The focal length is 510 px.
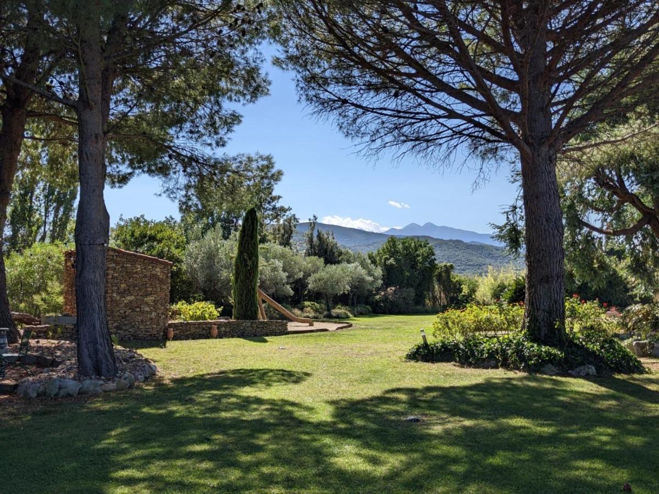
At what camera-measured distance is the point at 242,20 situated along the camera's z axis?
909cm

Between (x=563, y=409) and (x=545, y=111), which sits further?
(x=545, y=111)

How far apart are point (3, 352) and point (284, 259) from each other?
1682 centimetres

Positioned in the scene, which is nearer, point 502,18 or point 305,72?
point 502,18

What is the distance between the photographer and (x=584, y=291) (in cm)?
2155

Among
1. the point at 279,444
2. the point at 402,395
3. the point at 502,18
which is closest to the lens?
the point at 279,444

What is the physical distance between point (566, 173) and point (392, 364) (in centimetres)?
802

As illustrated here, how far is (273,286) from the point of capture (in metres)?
21.9

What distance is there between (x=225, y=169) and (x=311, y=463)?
7973 millimetres

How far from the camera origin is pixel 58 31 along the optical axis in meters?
7.20

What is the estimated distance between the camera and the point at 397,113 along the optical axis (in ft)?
30.8

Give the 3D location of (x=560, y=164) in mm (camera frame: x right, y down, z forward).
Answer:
(5769, -2065, 12820)

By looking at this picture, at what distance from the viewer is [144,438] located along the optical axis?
14.7 ft

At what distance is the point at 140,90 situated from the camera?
1009 centimetres

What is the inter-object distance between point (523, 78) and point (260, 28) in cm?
482

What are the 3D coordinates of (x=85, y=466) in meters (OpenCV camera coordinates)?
(-1.78, 1.60, 3.74)

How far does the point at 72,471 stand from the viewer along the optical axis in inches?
143

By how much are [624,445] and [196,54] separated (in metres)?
8.90

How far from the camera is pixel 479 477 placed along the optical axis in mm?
3488

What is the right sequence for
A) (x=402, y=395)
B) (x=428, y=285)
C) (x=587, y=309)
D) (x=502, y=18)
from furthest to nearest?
1. (x=428, y=285)
2. (x=587, y=309)
3. (x=502, y=18)
4. (x=402, y=395)

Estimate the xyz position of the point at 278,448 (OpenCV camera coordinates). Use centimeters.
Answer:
(-42, 164, 418)

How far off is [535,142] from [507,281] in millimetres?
15635
